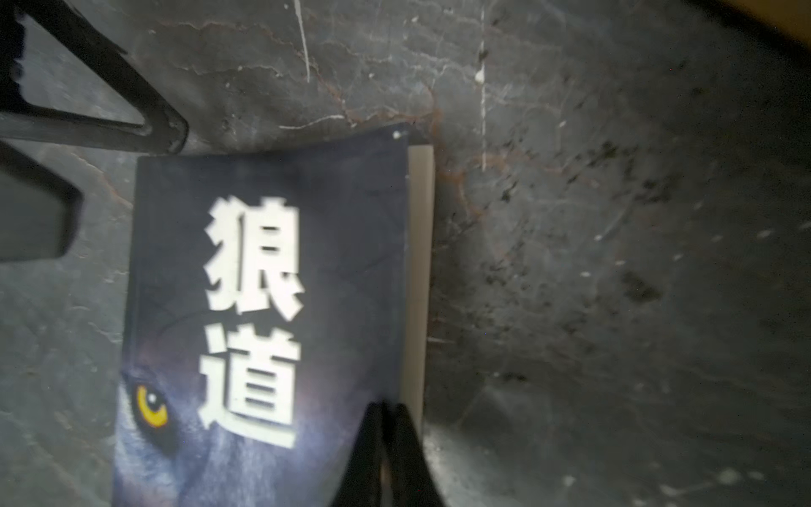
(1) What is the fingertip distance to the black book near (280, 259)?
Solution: Distance is 6.8 centimetres.
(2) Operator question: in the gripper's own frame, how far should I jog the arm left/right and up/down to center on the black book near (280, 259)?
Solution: It's 4.4 centimetres to the left and 3.6 centimetres up in the gripper's frame.
